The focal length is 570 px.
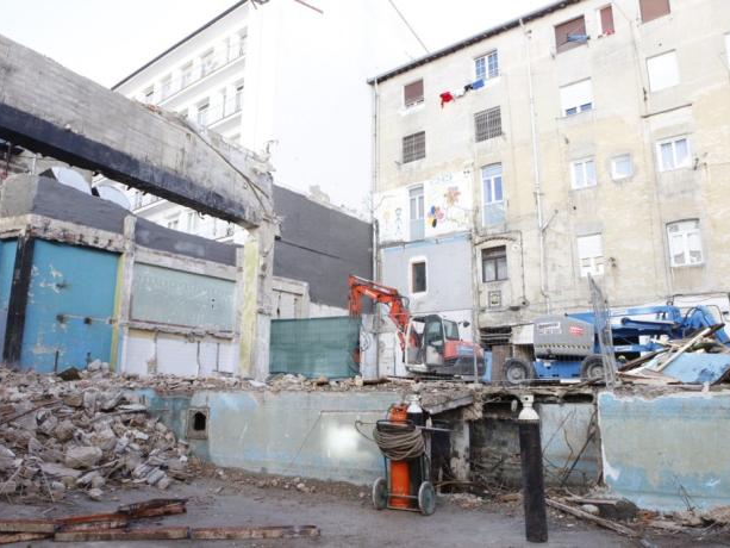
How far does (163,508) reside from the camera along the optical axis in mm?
6028

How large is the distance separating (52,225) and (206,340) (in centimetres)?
624

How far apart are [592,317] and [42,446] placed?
13.9 meters

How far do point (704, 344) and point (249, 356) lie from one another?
8.06 m

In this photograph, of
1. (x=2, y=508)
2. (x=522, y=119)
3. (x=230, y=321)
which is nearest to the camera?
(x=2, y=508)

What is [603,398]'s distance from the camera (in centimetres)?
676

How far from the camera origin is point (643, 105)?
69.5 feet

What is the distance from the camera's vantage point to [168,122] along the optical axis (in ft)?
32.0

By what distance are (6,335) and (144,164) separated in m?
7.39

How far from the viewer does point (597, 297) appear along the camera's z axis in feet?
25.7

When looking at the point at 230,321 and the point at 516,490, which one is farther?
the point at 230,321

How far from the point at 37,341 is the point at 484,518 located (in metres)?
12.5

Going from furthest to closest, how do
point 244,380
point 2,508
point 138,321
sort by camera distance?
point 138,321
point 244,380
point 2,508

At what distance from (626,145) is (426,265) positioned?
354 inches

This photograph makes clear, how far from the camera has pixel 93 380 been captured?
10.8 m

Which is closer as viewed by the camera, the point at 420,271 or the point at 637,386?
the point at 637,386

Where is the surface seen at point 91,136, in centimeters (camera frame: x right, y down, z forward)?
(-409, -205, 847)

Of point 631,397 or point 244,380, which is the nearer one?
point 631,397

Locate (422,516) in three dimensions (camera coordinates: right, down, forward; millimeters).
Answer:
(625, 2661, 6323)

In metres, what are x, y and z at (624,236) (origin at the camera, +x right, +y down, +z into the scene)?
(9.29, -1.34, 20.81)

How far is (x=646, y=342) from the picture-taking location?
48.1ft

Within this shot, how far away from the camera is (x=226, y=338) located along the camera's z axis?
786 inches

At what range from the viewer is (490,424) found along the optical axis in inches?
330
